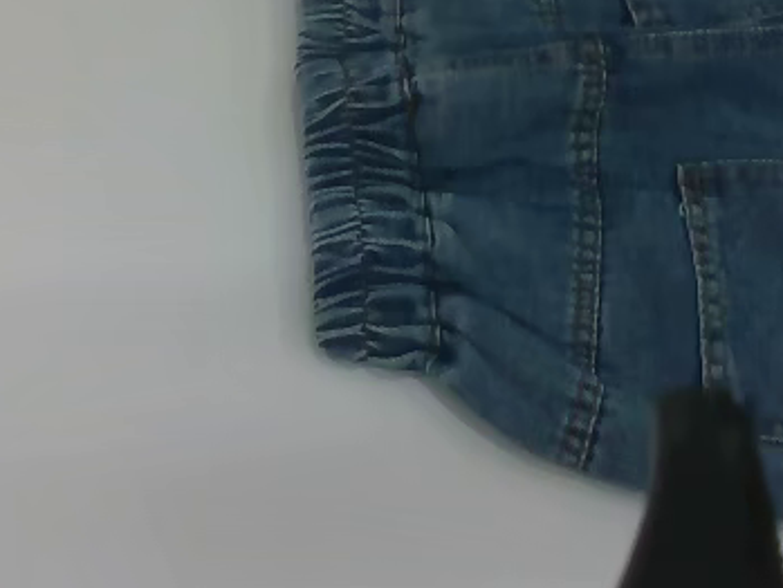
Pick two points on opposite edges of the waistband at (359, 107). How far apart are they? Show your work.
True size ≈ 4.1 cm
Edges: (303, 112), (411, 104)
Size in pixels = √((411 − 303)² + (112 − 104)²) = 108 px
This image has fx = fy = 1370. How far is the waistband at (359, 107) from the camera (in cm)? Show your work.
Distance from the camera = focal length × true size / size in pixels = 1370 × 4.1 / 108 = 52.0 cm
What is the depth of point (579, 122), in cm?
52.6
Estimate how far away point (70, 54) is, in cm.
54.7
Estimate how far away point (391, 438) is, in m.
0.46
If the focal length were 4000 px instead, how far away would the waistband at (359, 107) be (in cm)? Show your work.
Distance from the camera = focal length × true size / size in pixels = 4000 × 4.1 / 108 = 151.9 cm
